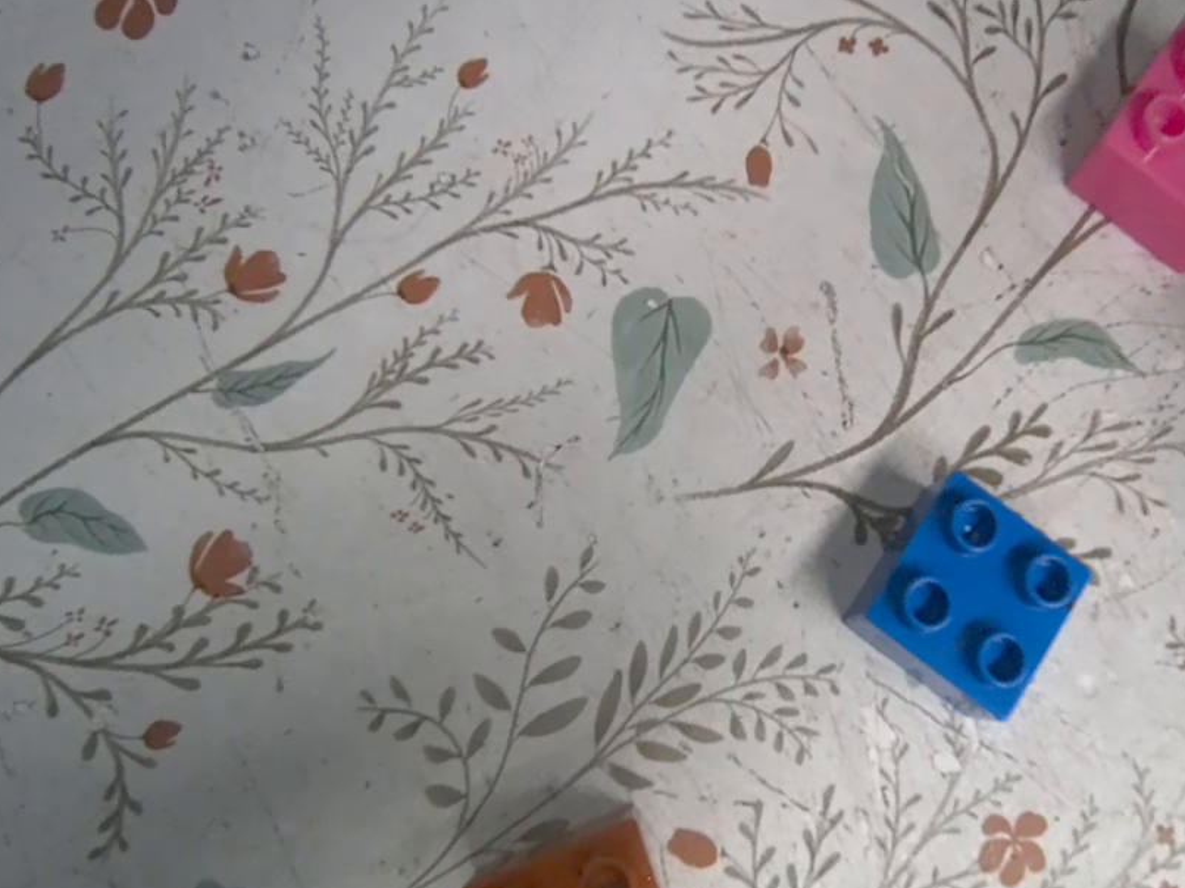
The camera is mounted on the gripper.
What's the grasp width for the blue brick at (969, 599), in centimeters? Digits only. 3.2
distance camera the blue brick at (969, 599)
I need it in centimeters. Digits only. 17.9
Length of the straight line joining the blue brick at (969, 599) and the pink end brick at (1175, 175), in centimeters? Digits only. 9.0
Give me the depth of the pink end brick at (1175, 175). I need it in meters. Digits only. 0.194
